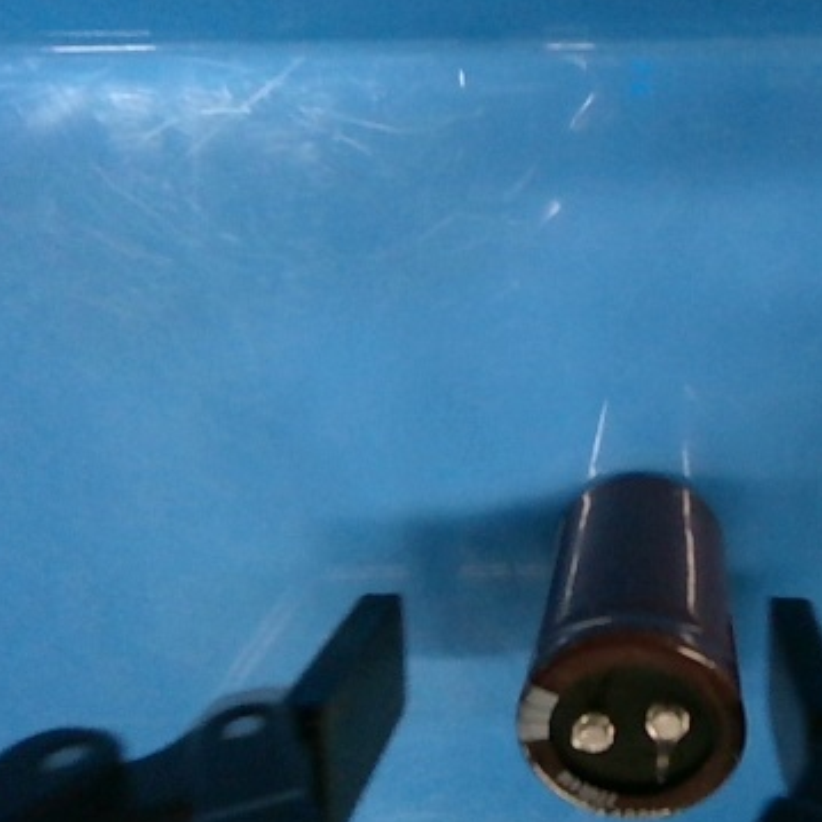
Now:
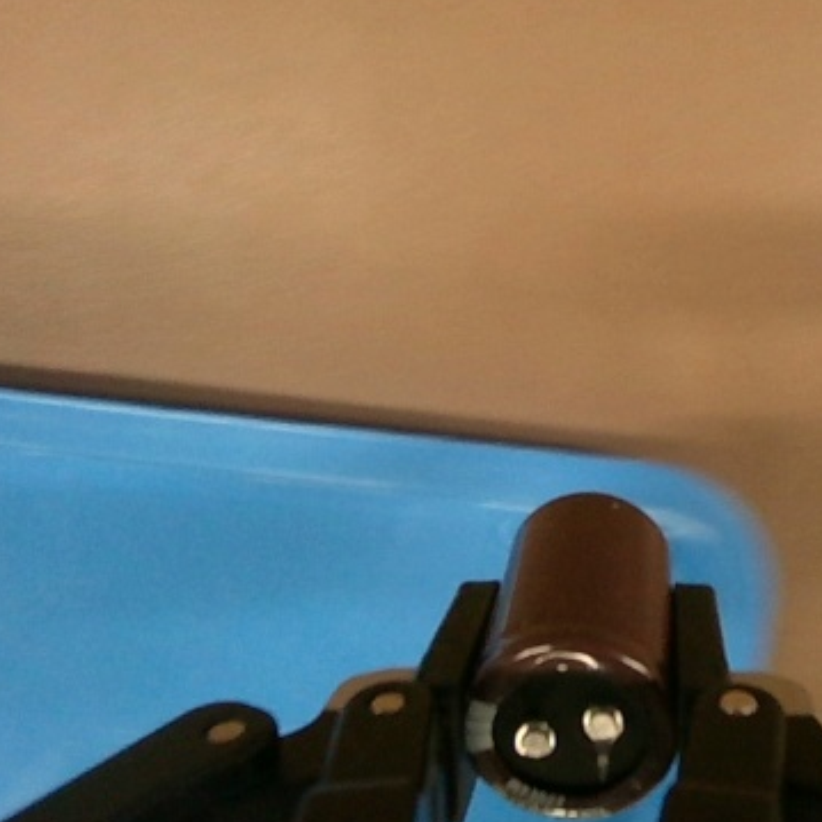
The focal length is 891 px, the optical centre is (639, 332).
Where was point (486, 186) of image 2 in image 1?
out of view
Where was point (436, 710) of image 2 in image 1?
on the gripper
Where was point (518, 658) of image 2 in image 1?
moved
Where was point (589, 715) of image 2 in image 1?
moved
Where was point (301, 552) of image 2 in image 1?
[752, 186]
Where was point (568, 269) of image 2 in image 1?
out of view
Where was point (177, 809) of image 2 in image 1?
on the gripper
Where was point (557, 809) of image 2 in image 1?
moved
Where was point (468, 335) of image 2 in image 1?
out of view
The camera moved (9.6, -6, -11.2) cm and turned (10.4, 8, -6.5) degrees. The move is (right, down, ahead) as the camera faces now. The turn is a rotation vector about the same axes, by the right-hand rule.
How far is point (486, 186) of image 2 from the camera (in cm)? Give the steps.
Same point in image 1: out of view, so can't triangulate
Estimated depth ≈ 24.6 cm
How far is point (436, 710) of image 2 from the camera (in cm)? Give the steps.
Same point in image 1: it moves with the camera, so can't triangulate
Estimated depth ≈ 12.0 cm
